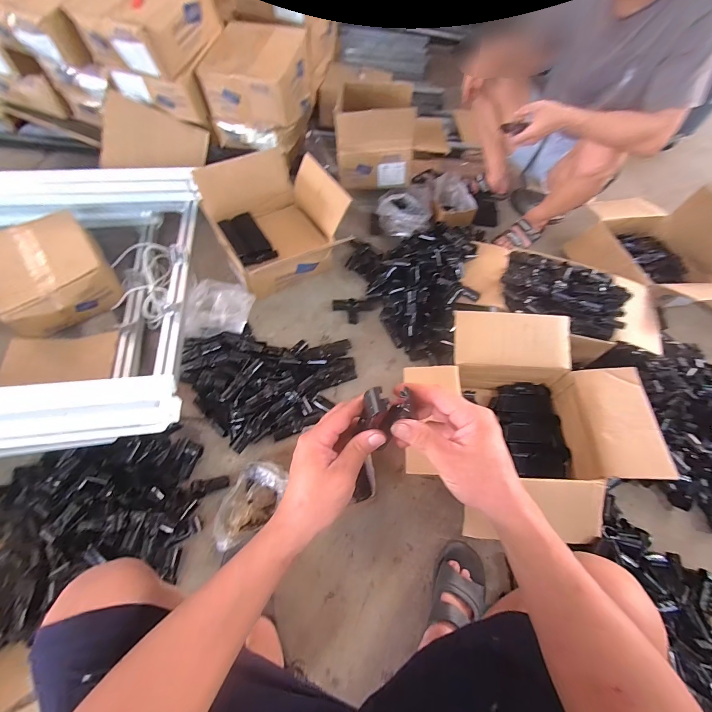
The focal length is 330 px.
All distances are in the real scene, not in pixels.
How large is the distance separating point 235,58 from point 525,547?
5.143 ft

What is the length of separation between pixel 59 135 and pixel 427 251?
1723mm

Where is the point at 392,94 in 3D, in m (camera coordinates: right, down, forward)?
(0.146, -1.039, 1.321)

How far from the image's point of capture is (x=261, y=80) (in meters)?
1.06

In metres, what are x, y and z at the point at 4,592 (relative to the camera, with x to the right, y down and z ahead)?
(-0.714, 0.480, 0.676)

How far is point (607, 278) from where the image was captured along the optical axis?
97.7 cm

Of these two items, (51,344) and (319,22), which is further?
(319,22)

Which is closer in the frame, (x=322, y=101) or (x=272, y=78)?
(x=272, y=78)

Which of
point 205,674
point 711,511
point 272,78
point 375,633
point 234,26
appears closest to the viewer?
point 205,674

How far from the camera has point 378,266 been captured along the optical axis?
1.07 m

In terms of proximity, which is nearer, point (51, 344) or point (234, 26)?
point (51, 344)

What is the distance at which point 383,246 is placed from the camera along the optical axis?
1.27 m

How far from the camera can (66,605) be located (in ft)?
1.05

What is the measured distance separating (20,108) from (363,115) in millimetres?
1417

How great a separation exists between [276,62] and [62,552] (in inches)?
57.82

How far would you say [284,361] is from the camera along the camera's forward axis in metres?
0.90

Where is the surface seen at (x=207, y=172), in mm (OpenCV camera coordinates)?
(-467, -575, 1044)

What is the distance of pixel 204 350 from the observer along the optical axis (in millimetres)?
935

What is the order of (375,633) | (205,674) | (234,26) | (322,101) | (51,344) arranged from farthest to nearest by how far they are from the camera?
(322,101) → (234,26) → (51,344) → (375,633) → (205,674)

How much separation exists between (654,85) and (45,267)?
5.762 ft

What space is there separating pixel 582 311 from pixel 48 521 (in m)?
1.37

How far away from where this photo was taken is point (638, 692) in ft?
0.84

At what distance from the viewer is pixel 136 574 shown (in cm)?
35.1
